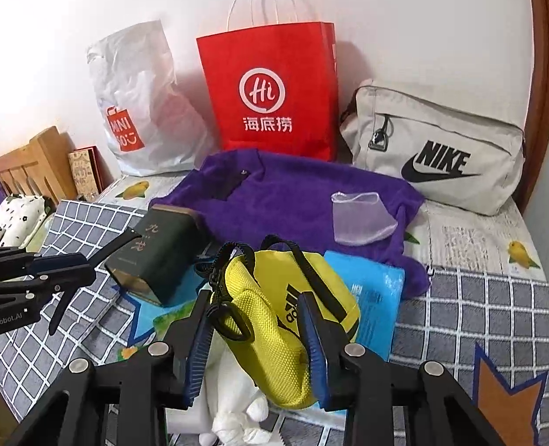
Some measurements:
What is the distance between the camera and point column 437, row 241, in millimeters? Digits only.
342

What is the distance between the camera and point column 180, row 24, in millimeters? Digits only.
470

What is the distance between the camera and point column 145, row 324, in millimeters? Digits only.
284

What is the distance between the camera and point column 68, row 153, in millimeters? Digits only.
778

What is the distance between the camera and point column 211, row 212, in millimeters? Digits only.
421

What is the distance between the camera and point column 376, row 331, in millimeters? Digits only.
200

